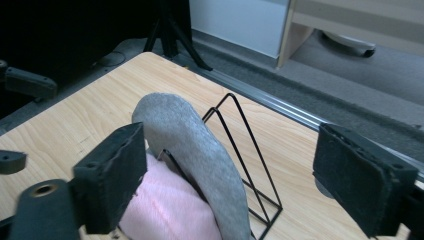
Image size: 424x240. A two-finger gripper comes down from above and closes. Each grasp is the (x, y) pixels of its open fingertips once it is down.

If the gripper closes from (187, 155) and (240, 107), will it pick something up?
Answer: No

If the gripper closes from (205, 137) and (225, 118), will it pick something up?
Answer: Yes

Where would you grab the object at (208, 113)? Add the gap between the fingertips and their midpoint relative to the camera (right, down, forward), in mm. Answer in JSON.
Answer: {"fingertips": [[211, 145], [236, 124]], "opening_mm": 38, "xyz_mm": [14, 15, 230]}

